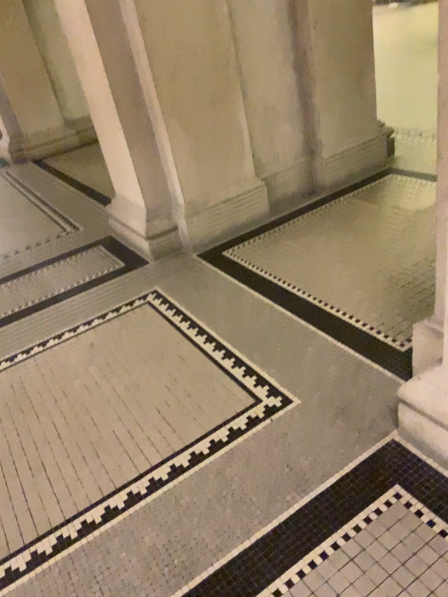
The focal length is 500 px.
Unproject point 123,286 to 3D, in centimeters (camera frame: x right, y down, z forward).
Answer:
(-59, -3, 293)

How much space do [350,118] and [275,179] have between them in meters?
0.68

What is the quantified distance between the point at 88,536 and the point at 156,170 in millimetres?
2069

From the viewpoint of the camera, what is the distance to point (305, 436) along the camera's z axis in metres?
1.68

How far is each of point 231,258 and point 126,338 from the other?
33.7 inches

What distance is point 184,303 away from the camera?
261 cm

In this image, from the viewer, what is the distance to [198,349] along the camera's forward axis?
2.22 meters

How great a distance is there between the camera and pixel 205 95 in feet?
9.25

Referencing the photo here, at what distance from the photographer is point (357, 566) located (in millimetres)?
1272

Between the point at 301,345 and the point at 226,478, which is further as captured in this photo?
the point at 301,345

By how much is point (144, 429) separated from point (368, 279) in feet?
4.27

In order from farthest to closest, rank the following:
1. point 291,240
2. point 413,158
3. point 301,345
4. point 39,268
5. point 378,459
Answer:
point 413,158
point 39,268
point 291,240
point 301,345
point 378,459

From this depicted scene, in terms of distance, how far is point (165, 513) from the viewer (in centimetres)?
152

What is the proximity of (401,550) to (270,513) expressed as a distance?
14.2 inches

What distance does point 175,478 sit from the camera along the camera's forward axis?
1631 millimetres

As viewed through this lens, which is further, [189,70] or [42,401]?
[189,70]

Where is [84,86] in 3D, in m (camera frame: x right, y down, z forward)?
(-0.84, -1.25, 3.02)

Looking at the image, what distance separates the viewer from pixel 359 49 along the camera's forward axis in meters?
3.25

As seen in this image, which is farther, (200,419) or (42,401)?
(42,401)

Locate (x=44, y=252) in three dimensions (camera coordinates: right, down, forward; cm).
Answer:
(-133, -30, 370)

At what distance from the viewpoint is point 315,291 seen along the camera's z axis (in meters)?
2.46

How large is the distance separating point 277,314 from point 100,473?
41.9 inches

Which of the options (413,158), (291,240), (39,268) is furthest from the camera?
(413,158)
